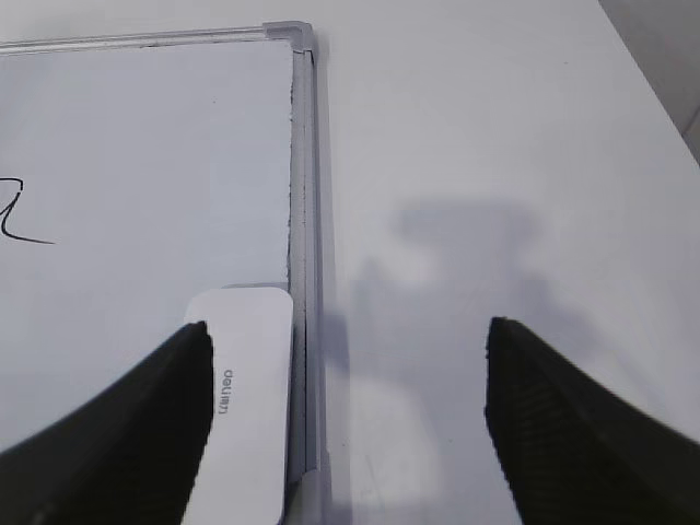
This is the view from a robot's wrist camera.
gripper-frame up/down to the eraser located at (244,384): Down by 101 mm.
the blackboard located at (304,163) depth along approach from the jaw tips: 295 mm.
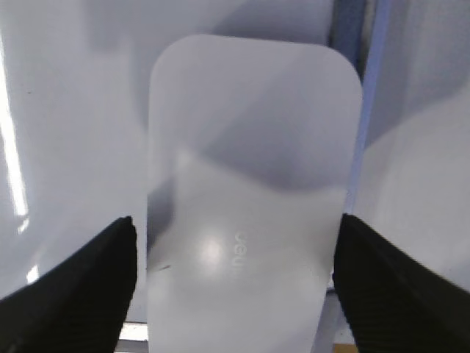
gripper-frame up/down to the white eraser located at (250,184): Up by 21 mm.
